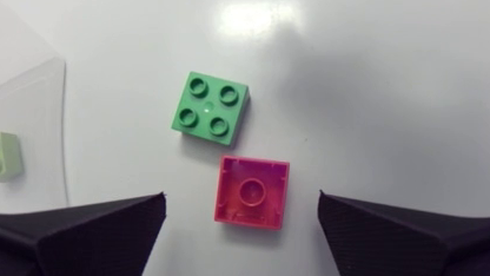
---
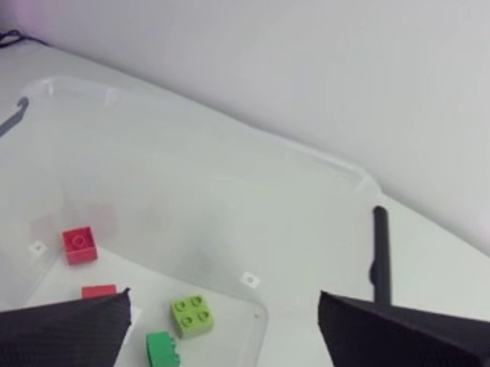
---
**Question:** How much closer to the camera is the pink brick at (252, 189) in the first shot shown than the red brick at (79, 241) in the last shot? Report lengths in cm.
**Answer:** 21.5 centimetres.

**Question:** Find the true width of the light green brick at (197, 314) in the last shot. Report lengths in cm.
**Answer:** 3.4 centimetres.

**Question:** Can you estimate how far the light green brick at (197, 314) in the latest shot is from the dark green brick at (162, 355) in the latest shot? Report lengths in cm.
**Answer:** 5.9 centimetres.

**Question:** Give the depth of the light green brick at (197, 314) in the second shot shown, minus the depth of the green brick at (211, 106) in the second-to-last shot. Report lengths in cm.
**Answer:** 17.8 centimetres.

